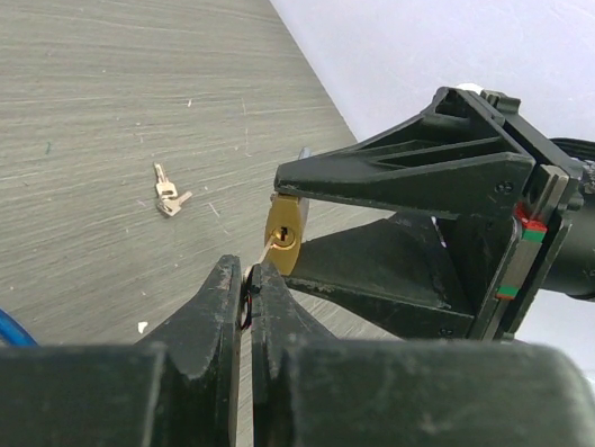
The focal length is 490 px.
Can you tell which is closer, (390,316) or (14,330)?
(390,316)

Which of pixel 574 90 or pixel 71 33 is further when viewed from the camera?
pixel 574 90

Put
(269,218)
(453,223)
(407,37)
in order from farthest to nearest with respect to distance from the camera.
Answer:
(407,37) > (453,223) > (269,218)

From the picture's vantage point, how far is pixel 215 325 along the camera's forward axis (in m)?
0.090

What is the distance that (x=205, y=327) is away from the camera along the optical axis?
0.090 m

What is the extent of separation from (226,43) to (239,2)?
12.6 cm

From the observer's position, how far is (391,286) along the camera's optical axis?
0.601 feet

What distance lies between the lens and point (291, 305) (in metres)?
0.103

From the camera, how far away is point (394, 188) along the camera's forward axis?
0.160 m

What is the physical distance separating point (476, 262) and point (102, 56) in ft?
1.397

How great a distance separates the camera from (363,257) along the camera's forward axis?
0.637 ft

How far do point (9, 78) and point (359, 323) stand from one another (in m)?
0.425

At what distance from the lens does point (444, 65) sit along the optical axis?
0.718 meters

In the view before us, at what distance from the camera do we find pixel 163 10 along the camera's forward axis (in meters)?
0.584

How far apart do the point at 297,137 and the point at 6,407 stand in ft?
2.120

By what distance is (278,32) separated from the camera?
2.578 ft

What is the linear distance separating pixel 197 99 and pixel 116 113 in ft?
0.399

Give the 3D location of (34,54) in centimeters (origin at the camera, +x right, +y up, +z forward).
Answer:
(-23.4, 15.0, 40.6)

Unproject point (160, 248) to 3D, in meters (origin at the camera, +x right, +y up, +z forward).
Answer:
(-0.117, -0.021, 0.406)

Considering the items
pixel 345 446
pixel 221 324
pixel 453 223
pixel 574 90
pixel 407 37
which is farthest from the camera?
pixel 407 37

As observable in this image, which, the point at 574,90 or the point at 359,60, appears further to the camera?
the point at 359,60

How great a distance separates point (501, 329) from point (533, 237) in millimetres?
42

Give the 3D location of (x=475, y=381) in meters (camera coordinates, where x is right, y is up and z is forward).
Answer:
(0.012, -0.011, 0.034)
